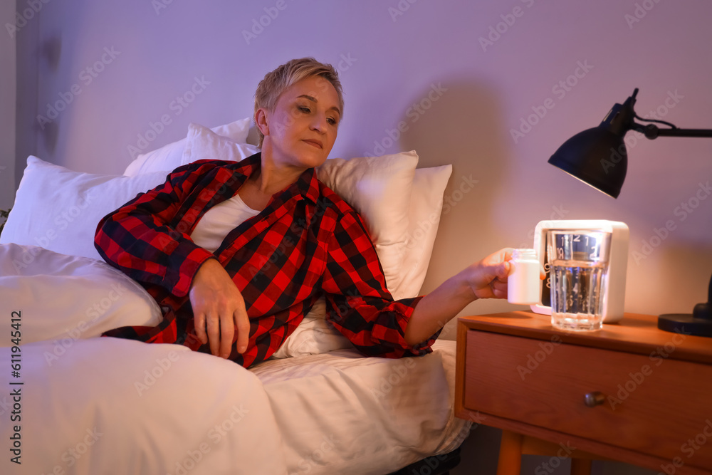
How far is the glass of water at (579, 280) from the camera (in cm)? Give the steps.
Edge pixels: (579, 229), (579, 331)
Actual size ≈ 16.7 cm
Size in pixels = 331 − 229 = 102 px
Focal length ≈ 540 px
Depth = focal length × actual size ÷ size in pixels = 540 × 16.7 ÷ 102 = 88.4 cm
